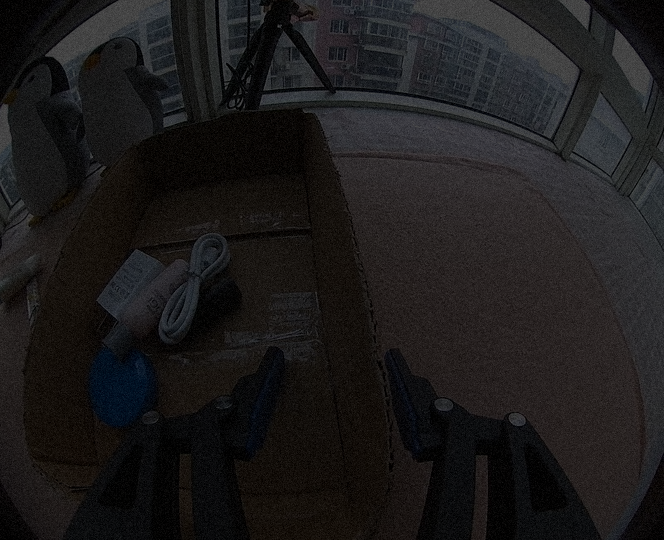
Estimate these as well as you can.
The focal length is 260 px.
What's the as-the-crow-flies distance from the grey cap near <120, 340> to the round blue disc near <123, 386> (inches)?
Around 1.0 inches
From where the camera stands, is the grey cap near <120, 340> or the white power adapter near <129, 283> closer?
The grey cap
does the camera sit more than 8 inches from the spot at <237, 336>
No
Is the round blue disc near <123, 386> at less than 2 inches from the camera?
No
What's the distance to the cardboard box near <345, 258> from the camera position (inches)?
Around 4.3 inches
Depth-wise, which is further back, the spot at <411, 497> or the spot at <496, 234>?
The spot at <496, 234>
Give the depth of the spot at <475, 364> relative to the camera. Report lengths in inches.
Around 5.4 inches
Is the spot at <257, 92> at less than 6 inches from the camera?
No
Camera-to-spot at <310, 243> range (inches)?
Around 6.8 inches
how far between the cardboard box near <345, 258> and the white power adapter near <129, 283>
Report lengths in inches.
Around 5.2 inches
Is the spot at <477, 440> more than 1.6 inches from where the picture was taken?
Yes
